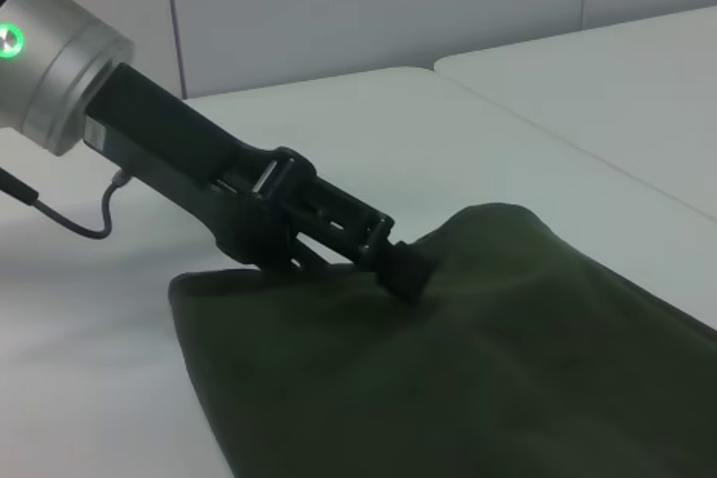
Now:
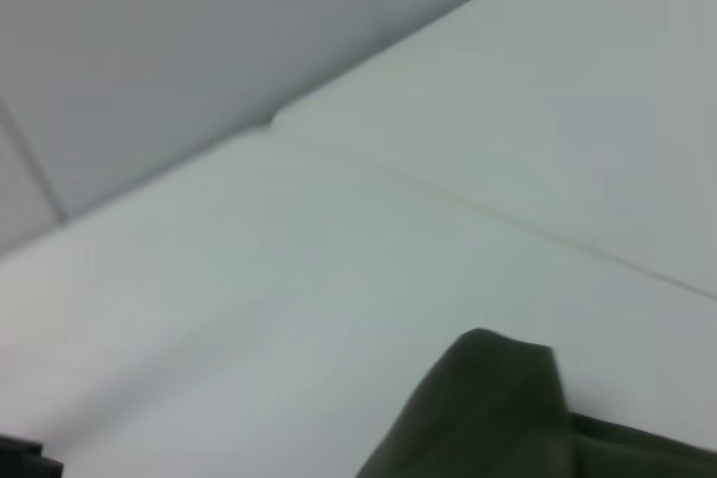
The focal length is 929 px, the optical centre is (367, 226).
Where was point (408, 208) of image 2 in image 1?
[581, 186]
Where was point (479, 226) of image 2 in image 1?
[671, 224]
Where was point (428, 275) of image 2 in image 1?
[603, 258]
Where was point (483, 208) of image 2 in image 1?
[677, 208]
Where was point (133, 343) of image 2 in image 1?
hidden
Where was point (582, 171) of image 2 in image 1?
out of view
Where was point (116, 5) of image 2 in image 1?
out of view
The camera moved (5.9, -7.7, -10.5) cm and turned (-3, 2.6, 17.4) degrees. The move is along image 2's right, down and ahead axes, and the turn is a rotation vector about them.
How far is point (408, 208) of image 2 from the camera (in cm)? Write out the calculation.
Match in image 1: (581, 186)
Lens distortion: small
Without the rotation = (581, 186) rotated by (3, -2.6, -17.4) degrees = (510, 83)
Parallax in y = 83 − 208 = -125 px
Pixels from centre = 83 − 226 = -143 px
Depth = (focal length × move down − pixels from centre × move ahead) / parallax = (929 × (-7.7) − (-143) × (-10.5)) / (-125) = (-7153.3 − 1501.5) / (-125) = -8654.8 / (-125) = 69.2 cm
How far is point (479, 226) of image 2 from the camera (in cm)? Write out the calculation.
Match in image 1: (671, 224)
Lens distortion: small
Without the rotation = (671, 224) rotated by (3, -2.6, -17.4) degrees = (605, 93)
Parallax in y = 93 − 226 = -133 px
Pixels from centre = 93 − 226 = -133 px
Depth = (focal length × move down − pixels from centre × move ahead) / parallax = (929 × (-7.7) − (-133) × (-10.5)) / (-133) = (-7153.3 − 1396.5) / (-133) = -8549.8 / (-133) = 64.3 cm
